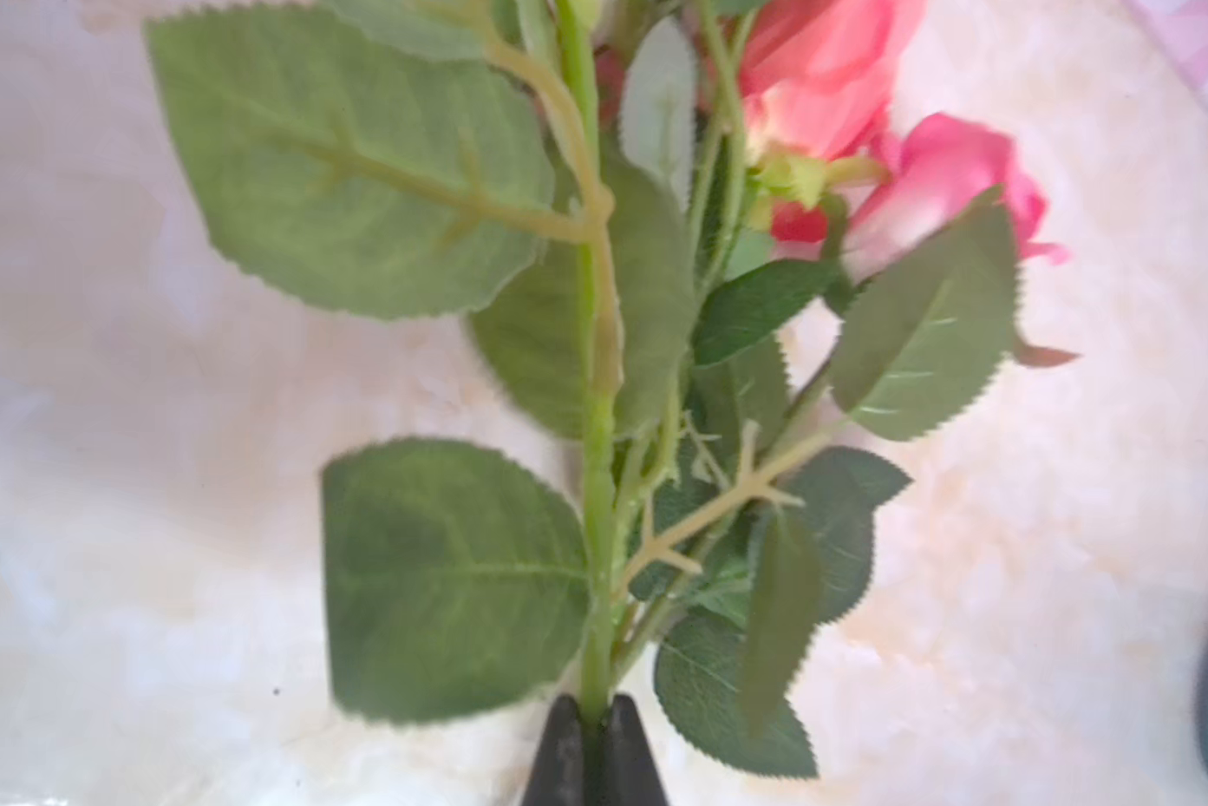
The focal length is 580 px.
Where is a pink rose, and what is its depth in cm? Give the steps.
Position in the image: (832, 34)
Endpoints: (751, 35), (894, 80)
Span in the image = √((894 - 751)² + (80 - 35)²) = 150 px
Physical span ≈ 3.9 cm
Distance from the camera = focal length · physical span / span in the image = 580 · 3.9 / 150 = 15.1 cm
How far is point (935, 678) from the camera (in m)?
0.22
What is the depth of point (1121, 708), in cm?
26.7
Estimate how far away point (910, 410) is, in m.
0.14
